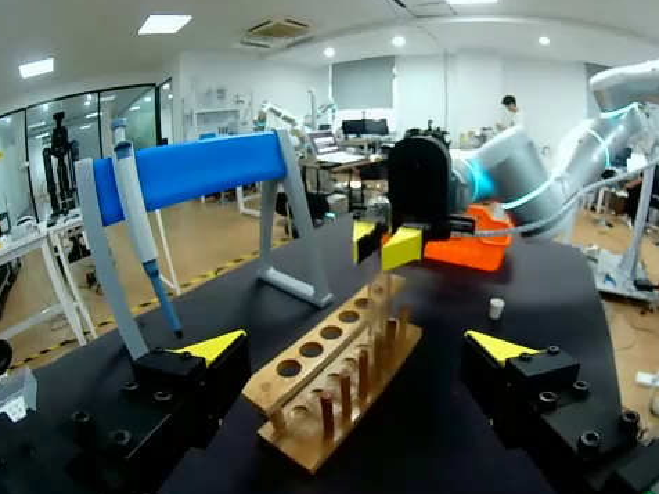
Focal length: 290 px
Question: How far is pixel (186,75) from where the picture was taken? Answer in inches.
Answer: 146 in

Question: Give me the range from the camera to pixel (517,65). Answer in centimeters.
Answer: 346 cm

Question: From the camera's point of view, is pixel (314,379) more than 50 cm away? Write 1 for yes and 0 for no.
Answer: 0

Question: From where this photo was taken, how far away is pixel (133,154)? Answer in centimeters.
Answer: 23 cm

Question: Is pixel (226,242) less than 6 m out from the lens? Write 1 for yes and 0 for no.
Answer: 1

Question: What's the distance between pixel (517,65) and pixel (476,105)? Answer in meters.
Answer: 1.09 m

